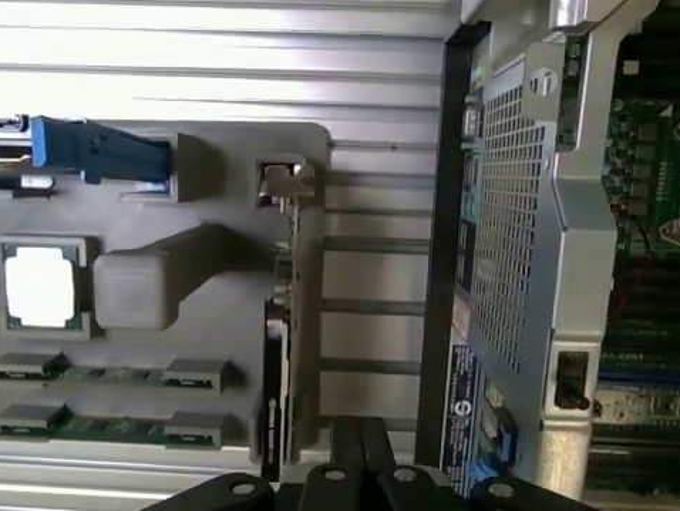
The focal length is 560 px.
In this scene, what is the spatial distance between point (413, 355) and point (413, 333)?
0.014m

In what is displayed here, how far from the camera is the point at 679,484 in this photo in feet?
1.138

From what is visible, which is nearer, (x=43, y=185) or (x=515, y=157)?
(x=515, y=157)

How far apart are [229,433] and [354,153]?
196mm

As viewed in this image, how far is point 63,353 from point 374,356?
20.3 cm

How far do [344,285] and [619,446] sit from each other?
0.196m

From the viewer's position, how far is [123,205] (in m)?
0.341

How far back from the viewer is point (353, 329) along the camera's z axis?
1.176ft

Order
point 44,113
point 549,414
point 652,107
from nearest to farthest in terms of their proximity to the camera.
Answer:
point 549,414 → point 652,107 → point 44,113

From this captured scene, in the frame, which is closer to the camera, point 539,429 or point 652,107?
point 539,429

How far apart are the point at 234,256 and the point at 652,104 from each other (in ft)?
0.833

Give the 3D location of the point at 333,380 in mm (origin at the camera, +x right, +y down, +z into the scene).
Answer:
(-4, 82, 363)

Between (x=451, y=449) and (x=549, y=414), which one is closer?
(x=549, y=414)

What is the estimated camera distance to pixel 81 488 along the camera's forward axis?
1.227 feet

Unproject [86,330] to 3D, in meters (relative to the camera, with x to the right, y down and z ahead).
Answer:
(-0.159, 0.047, 0.340)

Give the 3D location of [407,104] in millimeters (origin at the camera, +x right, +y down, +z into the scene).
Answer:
(40, -90, 340)

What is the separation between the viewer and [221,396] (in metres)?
0.356

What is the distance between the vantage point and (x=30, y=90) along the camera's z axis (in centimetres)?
34.2

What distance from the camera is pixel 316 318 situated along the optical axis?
13.92 inches

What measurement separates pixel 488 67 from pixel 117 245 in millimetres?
238

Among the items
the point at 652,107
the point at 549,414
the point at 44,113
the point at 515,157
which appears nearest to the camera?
the point at 549,414

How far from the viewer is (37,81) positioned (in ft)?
1.120

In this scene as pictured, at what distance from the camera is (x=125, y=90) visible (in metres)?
0.341
